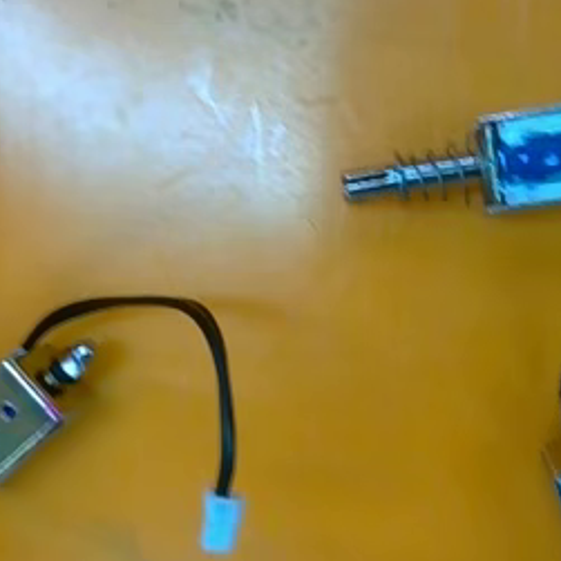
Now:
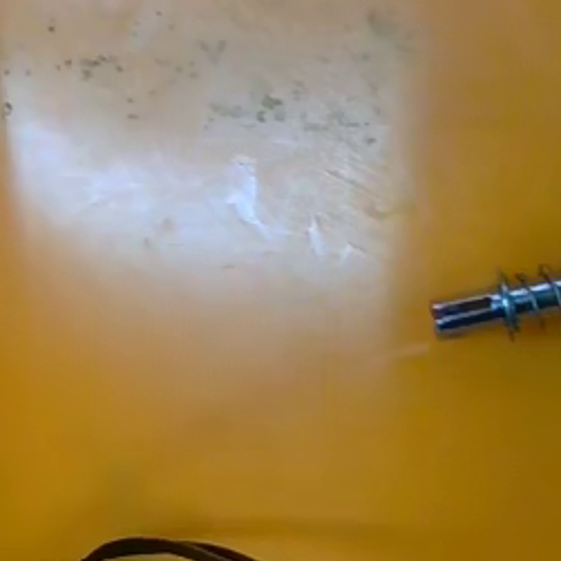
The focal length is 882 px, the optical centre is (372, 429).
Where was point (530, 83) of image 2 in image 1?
[429, 10]
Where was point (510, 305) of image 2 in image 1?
[402, 179]
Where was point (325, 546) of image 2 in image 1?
[249, 366]
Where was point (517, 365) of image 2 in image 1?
[406, 230]
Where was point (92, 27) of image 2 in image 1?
out of view
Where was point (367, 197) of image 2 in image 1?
[298, 88]
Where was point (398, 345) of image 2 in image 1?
[316, 208]
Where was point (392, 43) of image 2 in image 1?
out of view
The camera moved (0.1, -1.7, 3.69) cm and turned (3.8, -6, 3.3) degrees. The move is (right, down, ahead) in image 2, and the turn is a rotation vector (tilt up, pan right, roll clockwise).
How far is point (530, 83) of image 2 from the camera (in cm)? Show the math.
Same point in image 1: (429, 10)
Lens distortion: small
With the camera's turn undone = (429, 10) rotated by (-3.8, 6, -3.3) degrees = (497, 70)
Disparity in x = 497 - 530 = -33 px
Pixels from centre = 497 - 372 = 125 px
Depth = (focal length × move right - pixels from centre × move ahead) / disparity = (882 × 0.1 - 125 × 3.69) / (-33) = (88.2 - 461.25) / (-33) = -373.05 / (-33) = 11.3 cm
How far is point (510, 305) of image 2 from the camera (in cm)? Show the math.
Same point in image 1: (402, 179)
Lens distortion: small
With the camera's turn undone = (402, 179) rotated by (-3.8, 6, -3.3) degrees = (481, 235)
Disparity in y = 235 - 305 = -70 px
Pixels from centre = 235 - 429 = -194 px
Depth = (focal length × move down - pixels from centre × move ahead) / disparity = (882 × (-1.7) - (-194) × 3.69) / (-70) = (-1499.4 - (-715.86)) / (-70) = -783.54 / (-70) = 11.2 cm
